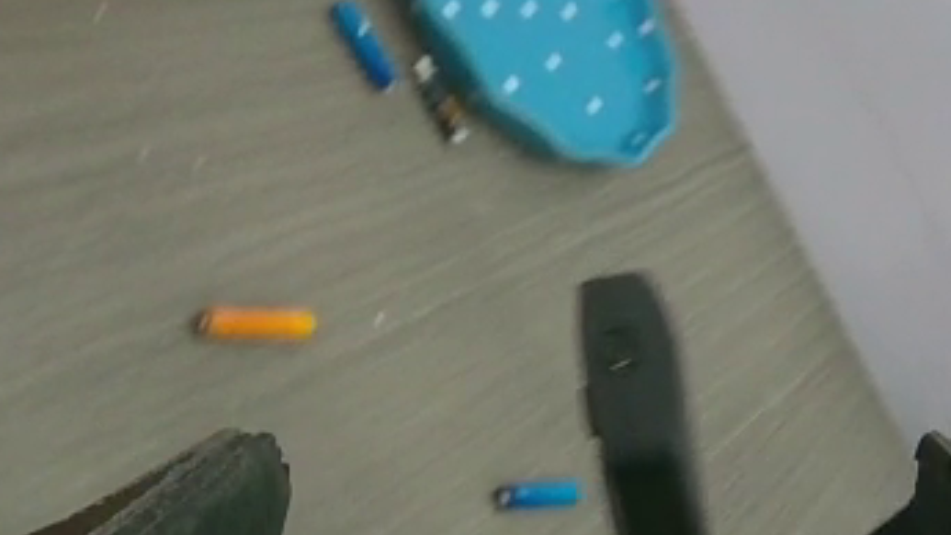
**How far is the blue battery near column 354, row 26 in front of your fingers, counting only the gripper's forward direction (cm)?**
~32.8 centimeters

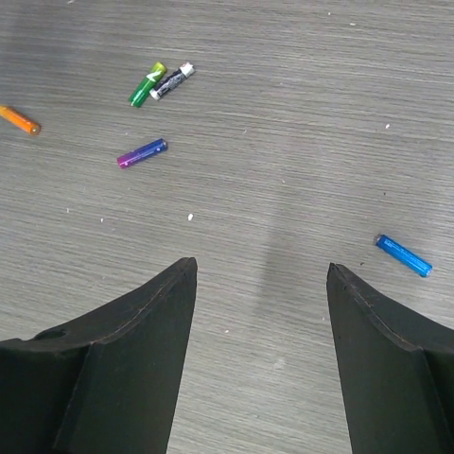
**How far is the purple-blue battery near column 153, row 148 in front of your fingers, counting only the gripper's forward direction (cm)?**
~16.3 centimeters

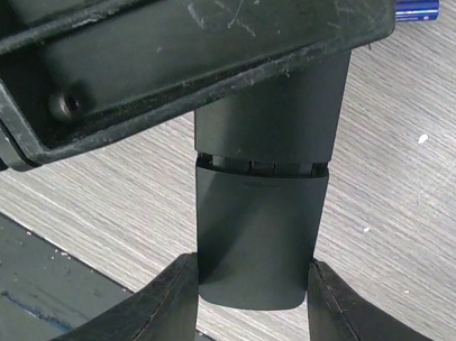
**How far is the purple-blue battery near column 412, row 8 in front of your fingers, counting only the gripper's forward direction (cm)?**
~13.3 centimeters

